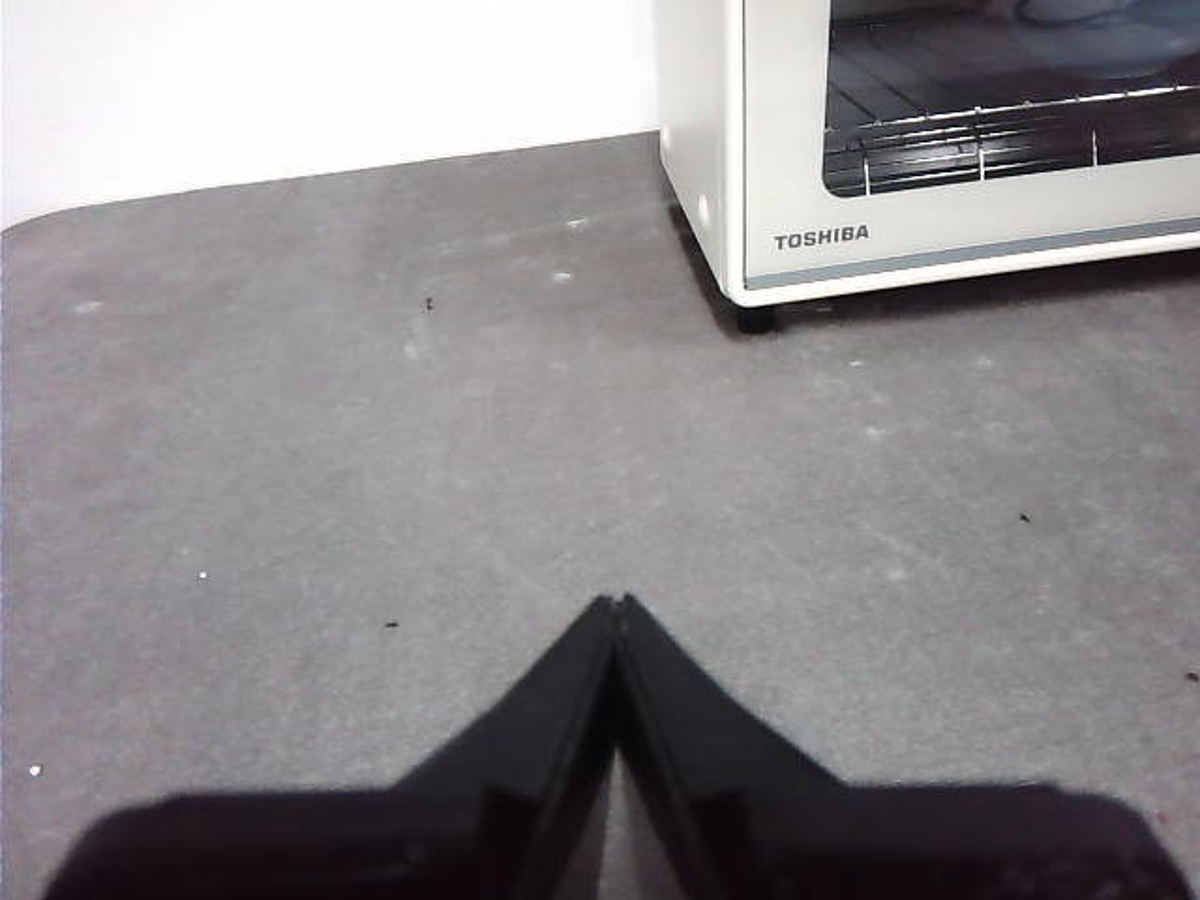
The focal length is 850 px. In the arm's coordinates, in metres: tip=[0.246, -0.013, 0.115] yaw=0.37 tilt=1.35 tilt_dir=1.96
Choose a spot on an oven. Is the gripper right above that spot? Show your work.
Oven: at (938, 141)
Where the gripper would land: below the image
Offset right in the image ≈ 0.132 m
Offset up in the image ≈ 0.278 m
Image right, in the arm's axes = (cos(yaw), sin(yaw)) = (cos(0.37), sin(0.37)) = (0.932, 0.362)
Image up, in the arm's axes = (-sin(yaw), cos(yaw)) = (-0.362, 0.932)
Move = offset right · image right + offset up · image up = 0.132 · (0.932, 0.362) + 0.278 · (-0.362, 0.932) = (0.022, 0.307) m
Goal = tip + move = (0.246, -0.013) + (0.022, 0.307) = (0.268, 0.294) m
Length of the move = √(0.022² + 0.307²) = 0.308 m
Lined up (within 0.02 m)? 0.308 ≥ 0.02, so no
